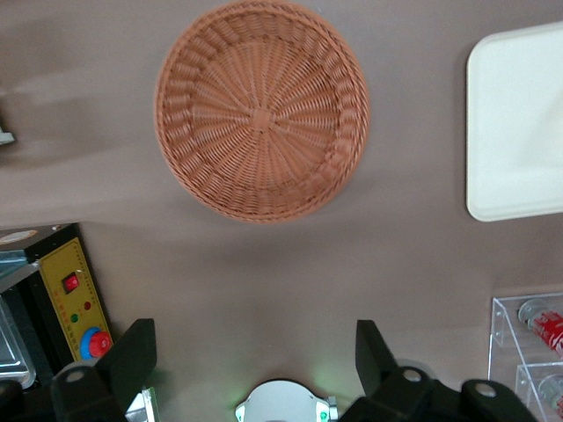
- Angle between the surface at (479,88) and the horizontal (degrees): 4 deg
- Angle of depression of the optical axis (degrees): 72 deg
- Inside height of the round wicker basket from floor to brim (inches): 2 inches
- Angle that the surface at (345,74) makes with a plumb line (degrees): 27 deg
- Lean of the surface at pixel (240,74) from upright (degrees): 88 deg
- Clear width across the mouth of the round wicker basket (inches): 11 inches
